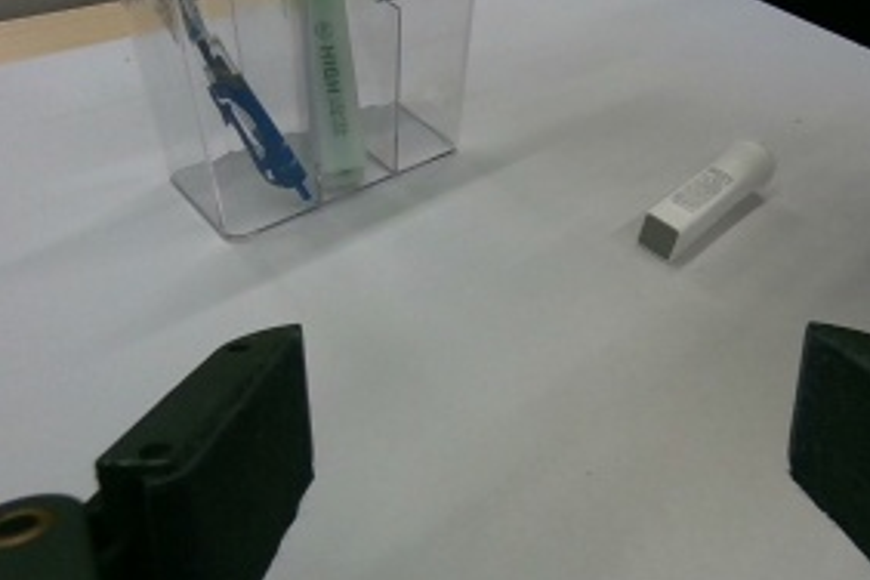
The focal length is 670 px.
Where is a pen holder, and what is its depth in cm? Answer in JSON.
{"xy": [269, 121], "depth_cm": 25.1}
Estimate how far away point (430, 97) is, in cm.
30.2
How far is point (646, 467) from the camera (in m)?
0.227
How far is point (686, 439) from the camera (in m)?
0.236
